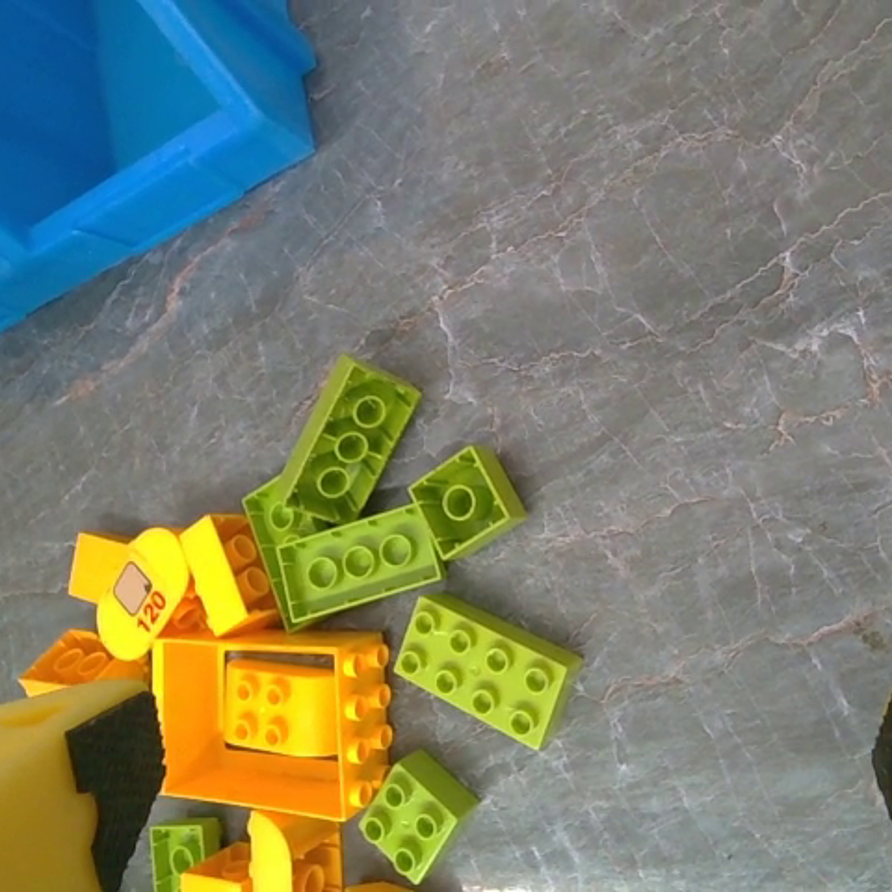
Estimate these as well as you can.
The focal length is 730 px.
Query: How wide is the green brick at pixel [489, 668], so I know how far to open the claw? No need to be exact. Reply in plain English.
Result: About 35 mm.
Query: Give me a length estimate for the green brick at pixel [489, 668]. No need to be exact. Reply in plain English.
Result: Around 65 mm long.
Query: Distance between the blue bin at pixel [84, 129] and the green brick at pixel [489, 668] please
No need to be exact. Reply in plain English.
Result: Estimated: 342 mm.
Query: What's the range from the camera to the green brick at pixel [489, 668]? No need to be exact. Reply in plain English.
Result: Roughly 258 mm from the viewpoint.
